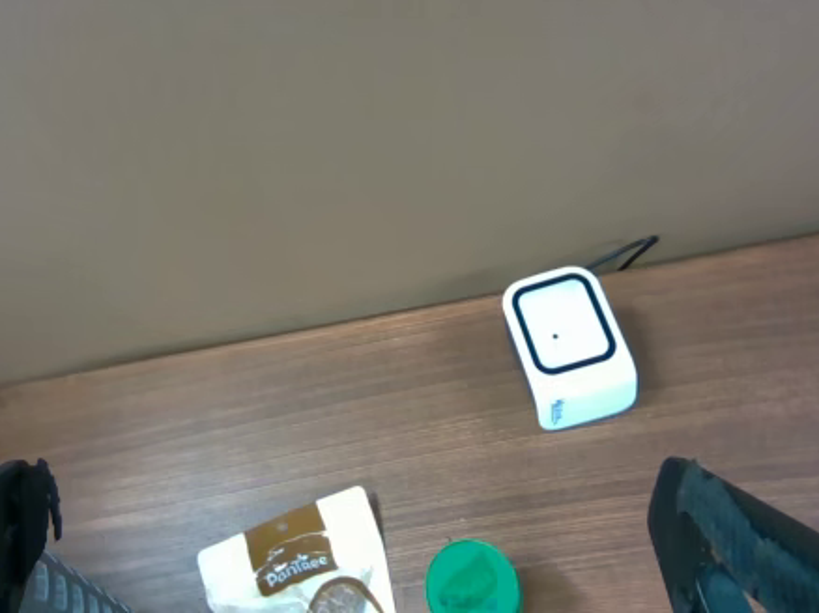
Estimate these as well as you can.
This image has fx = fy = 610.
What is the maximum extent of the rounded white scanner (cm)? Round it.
14 centimetres.
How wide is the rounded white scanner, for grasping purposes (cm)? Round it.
9 centimetres.
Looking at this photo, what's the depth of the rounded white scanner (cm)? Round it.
53 centimetres.
